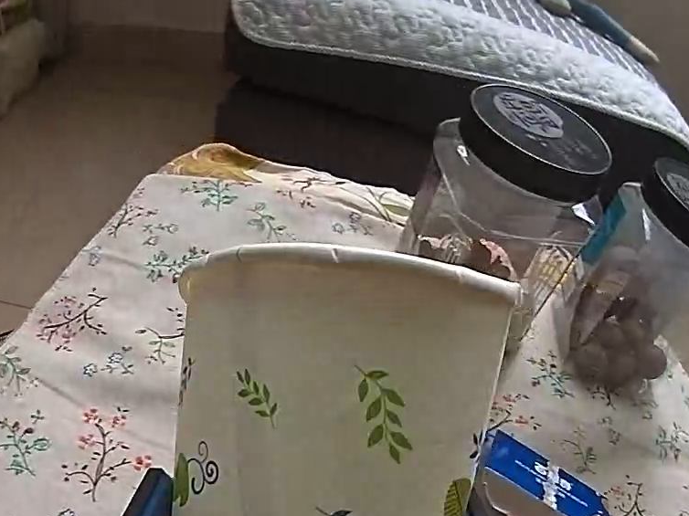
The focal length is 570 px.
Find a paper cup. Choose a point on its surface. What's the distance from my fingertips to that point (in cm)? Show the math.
Where the fingertips would meet: pixel (304, 488), depth ~ 13.1 cm
Paper cup: pixel (339, 377), depth ~ 8.7 cm
Forward = object depth - fingertip depth = 8.7 - 13.1 = -4.4 cm
Right of the fingertips ~ 0.6 cm
Down from the fingertips ~ -2.9 cm
Distance = sqrt(forward**2 + right**2 + down**2) = sqrt((-4.4)**2 + 0.6**2 + (-2.9)**2) = 5.3 cm
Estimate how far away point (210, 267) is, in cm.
9.7
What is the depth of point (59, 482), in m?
0.28
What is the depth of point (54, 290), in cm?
37.3
